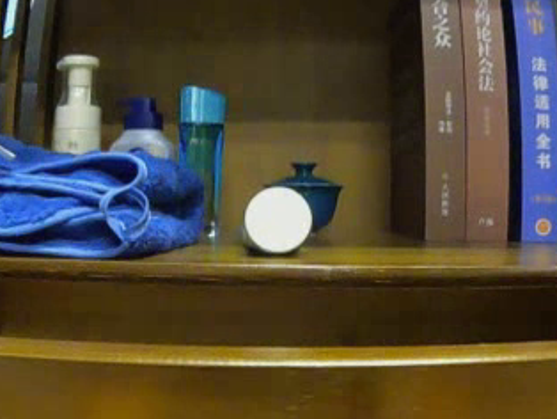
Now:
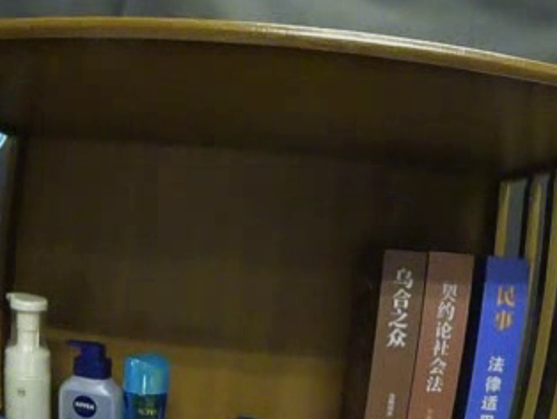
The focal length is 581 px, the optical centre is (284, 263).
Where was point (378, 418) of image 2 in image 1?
[439, 118]
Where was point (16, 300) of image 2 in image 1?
[67, 58]
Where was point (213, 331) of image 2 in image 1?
[258, 108]
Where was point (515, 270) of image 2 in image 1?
out of view
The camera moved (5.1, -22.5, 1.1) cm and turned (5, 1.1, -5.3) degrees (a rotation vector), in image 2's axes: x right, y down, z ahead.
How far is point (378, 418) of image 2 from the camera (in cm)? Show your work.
Same point in image 1: (439, 118)
Lens distortion: too large to triangulate
Estimated depth ≈ 44.9 cm
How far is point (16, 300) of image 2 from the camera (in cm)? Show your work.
Same point in image 1: (67, 58)
Lens distortion: too large to triangulate
Estimated depth ≈ 47.1 cm
